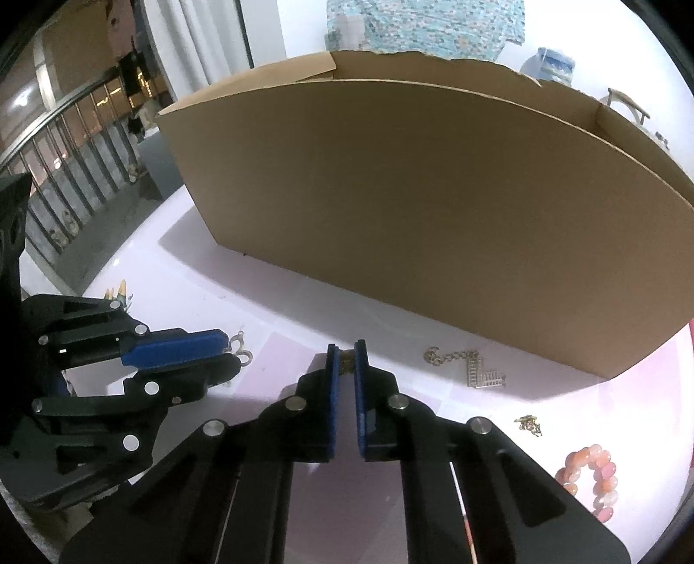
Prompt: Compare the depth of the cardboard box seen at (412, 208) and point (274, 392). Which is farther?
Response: Probably point (274, 392).

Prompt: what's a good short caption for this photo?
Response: grippers and small jewellery by a cardboard box

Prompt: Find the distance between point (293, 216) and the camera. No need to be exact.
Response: That's 12 cm.

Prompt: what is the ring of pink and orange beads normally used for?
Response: wearing as jewellery

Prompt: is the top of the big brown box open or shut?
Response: the top of the box is open.

